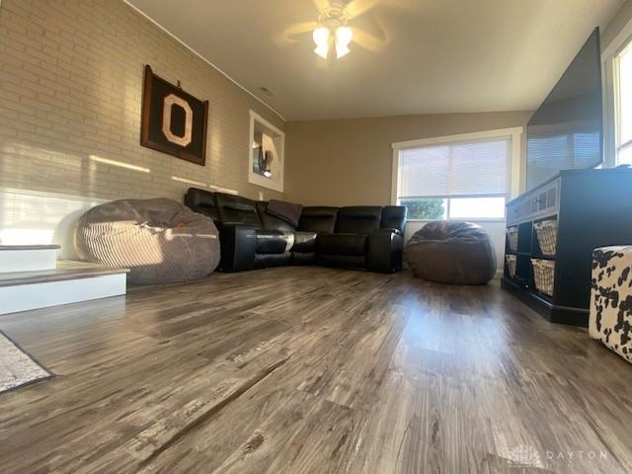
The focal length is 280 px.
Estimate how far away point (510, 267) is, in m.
2.609
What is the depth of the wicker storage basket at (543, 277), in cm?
174.4
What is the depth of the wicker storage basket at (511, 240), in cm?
264.6
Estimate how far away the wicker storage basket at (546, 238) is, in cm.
174.6
